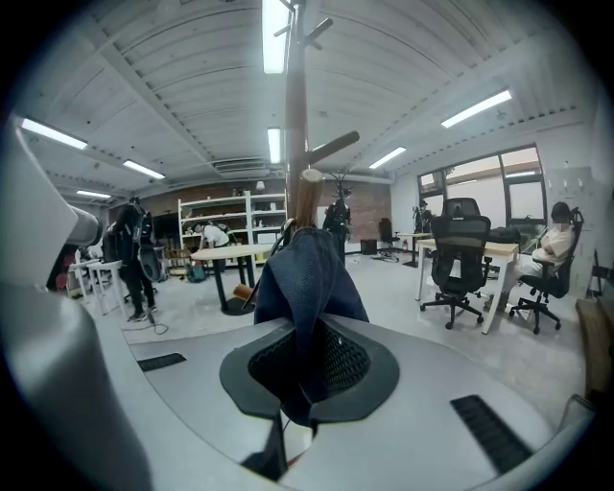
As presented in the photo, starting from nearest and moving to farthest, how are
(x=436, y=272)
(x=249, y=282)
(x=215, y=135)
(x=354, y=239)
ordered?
(x=436, y=272), (x=249, y=282), (x=215, y=135), (x=354, y=239)

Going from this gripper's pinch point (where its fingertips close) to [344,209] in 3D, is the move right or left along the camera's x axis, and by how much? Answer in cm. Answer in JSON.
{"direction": "right", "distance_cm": 45.9}

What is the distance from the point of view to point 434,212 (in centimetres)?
321.2

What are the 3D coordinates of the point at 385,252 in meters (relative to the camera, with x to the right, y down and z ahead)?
(2.125, 0.225, 3.935)

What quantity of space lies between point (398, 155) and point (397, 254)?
269.8 centimetres

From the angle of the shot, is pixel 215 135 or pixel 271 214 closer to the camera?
pixel 215 135

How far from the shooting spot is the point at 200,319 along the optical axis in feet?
4.321

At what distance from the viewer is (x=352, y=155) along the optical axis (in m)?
3.359

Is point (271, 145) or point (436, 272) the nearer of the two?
point (436, 272)

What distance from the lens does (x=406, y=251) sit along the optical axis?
3884mm

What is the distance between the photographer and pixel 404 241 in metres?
3.963

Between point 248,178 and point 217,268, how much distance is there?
10.179ft

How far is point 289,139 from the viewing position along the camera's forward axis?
0.166 meters

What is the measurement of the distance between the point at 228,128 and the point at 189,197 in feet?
8.688

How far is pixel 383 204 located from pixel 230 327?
16.297 feet

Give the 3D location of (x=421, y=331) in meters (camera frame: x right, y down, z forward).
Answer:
(0.965, 0.762, 0.977)

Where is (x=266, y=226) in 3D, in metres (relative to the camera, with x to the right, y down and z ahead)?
(-1.211, -0.481, 3.698)

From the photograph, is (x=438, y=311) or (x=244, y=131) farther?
(x=244, y=131)

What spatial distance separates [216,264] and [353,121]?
3080mm

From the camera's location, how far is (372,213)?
4.347 metres

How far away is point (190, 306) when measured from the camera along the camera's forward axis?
1.590 meters

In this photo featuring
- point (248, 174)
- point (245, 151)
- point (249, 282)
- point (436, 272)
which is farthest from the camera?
point (248, 174)

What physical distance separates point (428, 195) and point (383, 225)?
1641mm

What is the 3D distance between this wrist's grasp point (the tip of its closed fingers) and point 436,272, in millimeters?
1544

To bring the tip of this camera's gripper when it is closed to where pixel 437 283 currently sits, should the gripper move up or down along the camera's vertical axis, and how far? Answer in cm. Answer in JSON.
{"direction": "down", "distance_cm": 30.2}

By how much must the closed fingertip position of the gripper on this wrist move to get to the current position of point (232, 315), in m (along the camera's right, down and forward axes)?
(-0.915, 0.762, 1.351)

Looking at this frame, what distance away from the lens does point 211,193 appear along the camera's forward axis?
3506 millimetres
